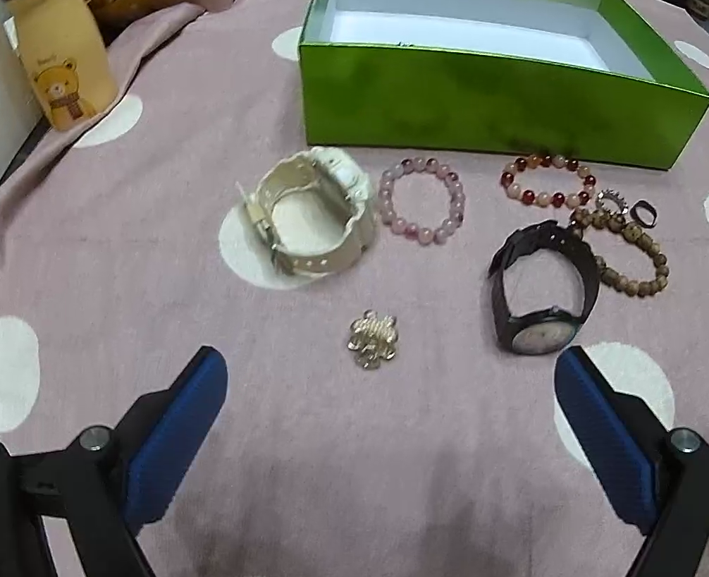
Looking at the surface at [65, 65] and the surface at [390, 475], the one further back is the surface at [65, 65].
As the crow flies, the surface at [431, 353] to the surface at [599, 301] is 3.9 in.
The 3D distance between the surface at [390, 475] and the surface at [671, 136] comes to 11.0 in.
